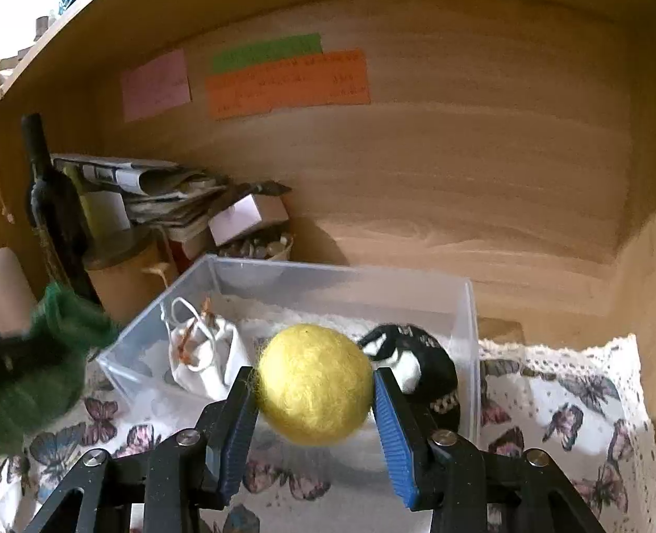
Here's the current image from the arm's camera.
distance camera the spot at pixel (229, 337)
around 24.0 centimetres
What is the Euclidean distance between the spot at pixel (229, 337) and the small box seen at (244, 217)?
around 16.0 centimetres
How far away does the dark bottle seen at (51, 198) sit from the point where this was shot?
around 25.3 centimetres
Which has the larger distance to the camera, the white drawstring pouch seen at (205, 355) or the small box seen at (244, 217)?
the small box
Which lies at a shorter distance from the camera: the spot at pixel (336, 145) or the yellow felt ball seen at (314, 384)?
the yellow felt ball seen at (314, 384)
The spot at pixel (184, 167) is how far from the camera?
around 39.4 centimetres
i need the depth for the spot at pixel (314, 235)
around 42.1 centimetres
